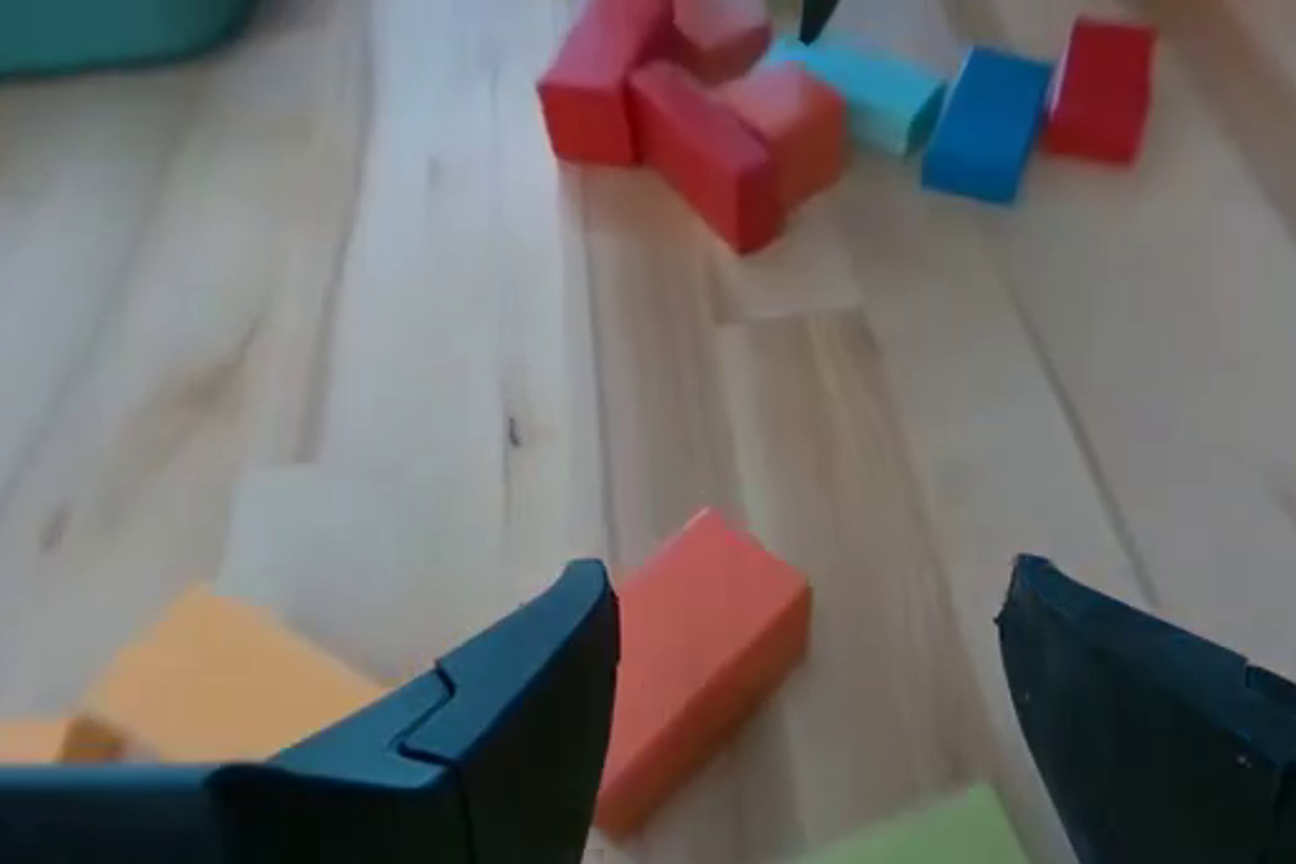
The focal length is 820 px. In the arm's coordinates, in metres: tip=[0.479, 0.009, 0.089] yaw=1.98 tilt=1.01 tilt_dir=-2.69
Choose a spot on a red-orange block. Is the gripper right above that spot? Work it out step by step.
Red-orange block: pixel (703, 650)
Spot straight below the gripper: (809, 778)
Offset right in the image: about -0.019 m
Offset up in the image: about 0.015 m
Image right, in the arm's axes = (cos(yaw), sin(yaw)) = (cos(1.98), sin(1.98)) = (-0.398, 0.917)
Image up, in the arm's axes = (-sin(yaw), cos(yaw)) = (-0.917, -0.398)
Move = offset right * image right + offset up * image up = -0.019 * (-0.398, 0.917) + 0.015 * (-0.917, -0.398) = (-0.006, -0.023) m
Goal = tip + move = (0.479, 0.009) + (-0.006, -0.023) = (0.473, -0.014) m
Length of the move = sqrt((-0.006)^2 + (-0.023)^2) = 0.024 m
Lined up (within 0.02 m)? 0.024 >= 0.02, so no
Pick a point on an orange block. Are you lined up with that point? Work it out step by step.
Orange block: pixel (223, 683)
Spot straight below the gripper: (809, 778)
Offset right in the image: about -0.111 m
Offset up in the image: about 0.010 m
Image right, in the arm's axes = (cos(yaw), sin(yaw)) = (cos(1.98), sin(1.98)) = (-0.398, 0.917)
Image up, in the arm's axes = (-sin(yaw), cos(yaw)) = (-0.917, -0.398)
Move = offset right * image right + offset up * image up = -0.111 * (-0.398, 0.917) + 0.010 * (-0.917, -0.398) = (0.035, -0.106) m
Goal = tip + move = (0.479, 0.009) + (0.035, -0.106) = (0.514, -0.097) m
Length of the move = sqrt(0.035^2 + (-0.106)^2) = 0.112 m
Lined up (within 0.02 m)? 0.112 >= 0.02, so no
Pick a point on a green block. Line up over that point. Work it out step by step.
Green block: pixel (890, 857)
Spot straight below the gripper: (809, 778)
Offset right in the image: about 0.014 m
Offset up in the image: about -0.018 m
Image right, in the arm's axes = (cos(yaw), sin(yaw)) = (cos(1.98), sin(1.98)) = (-0.398, 0.917)
Image up, in the arm's axes = (-sin(yaw), cos(yaw)) = (-0.917, -0.398)
Move = offset right * image right + offset up * image up = 0.014 * (-0.398, 0.917) + (-0.018) * (-0.917, -0.398) = (0.011, 0.020) m
Goal = tip + move = (0.479, 0.009) + (0.011, 0.020) = (0.490, 0.029) m
Length of the move = sqrt(0.011^2 + 0.020^2) = 0.023 m
Lined up before moving (within 0.02 m)? 0.023 >= 0.02, so no
